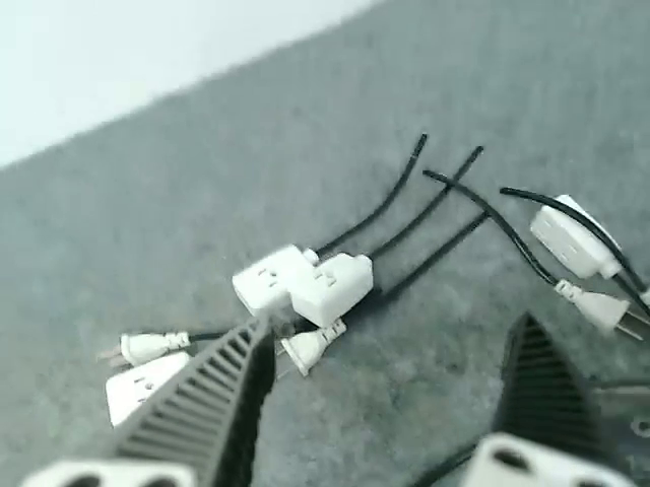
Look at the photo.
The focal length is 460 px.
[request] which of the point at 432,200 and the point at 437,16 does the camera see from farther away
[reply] the point at 437,16
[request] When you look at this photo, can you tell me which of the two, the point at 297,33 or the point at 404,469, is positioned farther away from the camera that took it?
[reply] the point at 297,33
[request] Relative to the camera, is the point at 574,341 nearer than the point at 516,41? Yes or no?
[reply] yes
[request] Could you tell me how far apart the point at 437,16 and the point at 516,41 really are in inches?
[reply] about 2.6 inches
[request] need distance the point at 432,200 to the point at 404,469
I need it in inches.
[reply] about 6.3 inches
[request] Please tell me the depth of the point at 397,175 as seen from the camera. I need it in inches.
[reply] about 12.2 inches
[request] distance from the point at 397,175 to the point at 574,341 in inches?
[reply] about 5.7 inches
